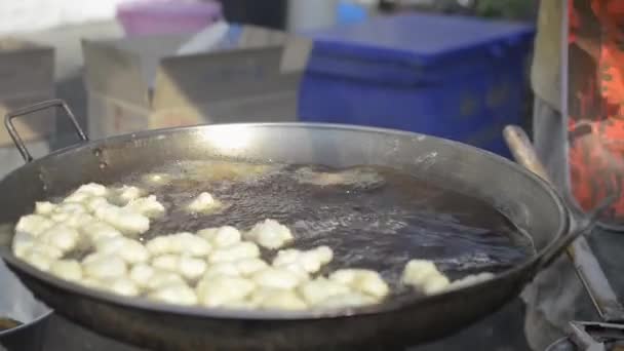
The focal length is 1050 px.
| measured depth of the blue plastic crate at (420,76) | 262.1 cm. |
